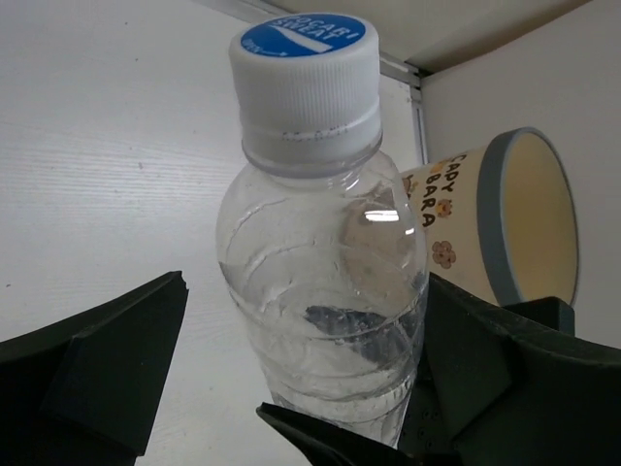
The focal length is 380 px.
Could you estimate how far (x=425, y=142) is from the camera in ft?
2.533

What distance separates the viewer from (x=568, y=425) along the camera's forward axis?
0.205 ft

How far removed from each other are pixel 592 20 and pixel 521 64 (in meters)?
0.108

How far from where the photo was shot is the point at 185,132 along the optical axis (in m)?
0.434

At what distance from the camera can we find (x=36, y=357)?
7.1 cm

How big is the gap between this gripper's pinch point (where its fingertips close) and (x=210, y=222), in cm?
31.6

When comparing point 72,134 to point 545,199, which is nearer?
point 72,134

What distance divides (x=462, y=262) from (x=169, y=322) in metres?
0.349

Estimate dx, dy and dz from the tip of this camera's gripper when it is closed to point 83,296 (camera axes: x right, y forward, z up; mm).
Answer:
(-210, 204, -38)

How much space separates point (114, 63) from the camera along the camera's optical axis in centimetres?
39.2

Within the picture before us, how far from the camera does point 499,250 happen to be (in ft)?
1.222

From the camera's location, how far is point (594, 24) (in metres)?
0.601

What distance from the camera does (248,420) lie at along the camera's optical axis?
44.8 centimetres

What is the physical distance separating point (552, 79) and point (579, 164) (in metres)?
0.155

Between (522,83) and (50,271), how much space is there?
76.3cm

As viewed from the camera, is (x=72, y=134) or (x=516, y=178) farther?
(x=516, y=178)

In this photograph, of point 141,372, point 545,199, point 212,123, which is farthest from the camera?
point 545,199

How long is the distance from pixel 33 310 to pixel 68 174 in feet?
0.417

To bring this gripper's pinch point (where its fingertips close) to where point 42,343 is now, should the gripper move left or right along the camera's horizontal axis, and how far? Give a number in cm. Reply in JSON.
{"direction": "left", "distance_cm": 5.2}

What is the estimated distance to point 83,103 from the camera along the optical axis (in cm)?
37.0

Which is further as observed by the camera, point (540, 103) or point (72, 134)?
point (540, 103)

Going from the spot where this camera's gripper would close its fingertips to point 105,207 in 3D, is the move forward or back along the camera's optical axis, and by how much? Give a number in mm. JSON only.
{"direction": "forward", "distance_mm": 224}

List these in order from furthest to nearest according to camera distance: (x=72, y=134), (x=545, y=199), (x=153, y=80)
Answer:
(x=545, y=199) > (x=153, y=80) > (x=72, y=134)

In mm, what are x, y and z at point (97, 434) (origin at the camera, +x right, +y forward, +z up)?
(-52, 90, -47)

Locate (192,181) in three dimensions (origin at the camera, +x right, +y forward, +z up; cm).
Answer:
(-13.8, 43.3, 6.6)

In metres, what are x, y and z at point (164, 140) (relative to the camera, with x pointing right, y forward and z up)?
(-0.165, 0.418, 0.109)

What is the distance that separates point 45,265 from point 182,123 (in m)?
0.205
